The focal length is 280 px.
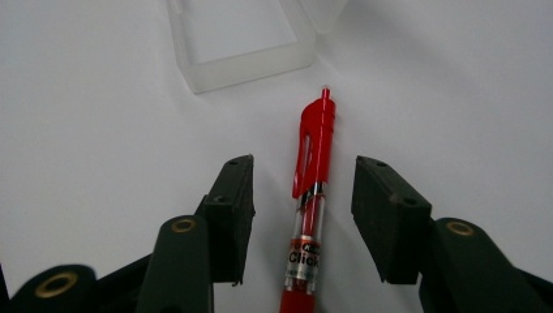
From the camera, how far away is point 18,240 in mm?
120

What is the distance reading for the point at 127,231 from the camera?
120 mm

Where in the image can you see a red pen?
(313, 196)

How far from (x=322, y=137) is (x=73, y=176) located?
0.118 m

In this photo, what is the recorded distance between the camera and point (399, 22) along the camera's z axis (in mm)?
172

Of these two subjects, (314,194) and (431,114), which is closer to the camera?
(314,194)

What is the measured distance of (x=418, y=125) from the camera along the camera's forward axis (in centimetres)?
13.8

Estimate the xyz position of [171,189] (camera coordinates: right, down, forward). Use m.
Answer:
(-0.047, 0.015, 0.128)

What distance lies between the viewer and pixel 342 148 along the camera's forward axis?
134 millimetres

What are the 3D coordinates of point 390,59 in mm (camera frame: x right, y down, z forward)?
(65, -55, 159)

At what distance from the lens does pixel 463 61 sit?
15.6 cm

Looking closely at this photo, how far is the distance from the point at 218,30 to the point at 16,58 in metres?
0.124

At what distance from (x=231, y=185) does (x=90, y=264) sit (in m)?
0.082

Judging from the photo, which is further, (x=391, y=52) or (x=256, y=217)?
(x=391, y=52)

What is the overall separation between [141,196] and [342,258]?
9.1 centimetres

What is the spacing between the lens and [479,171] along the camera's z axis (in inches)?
4.96

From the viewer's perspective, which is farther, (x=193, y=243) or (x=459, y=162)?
(x=459, y=162)

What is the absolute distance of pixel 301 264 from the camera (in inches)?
4.09
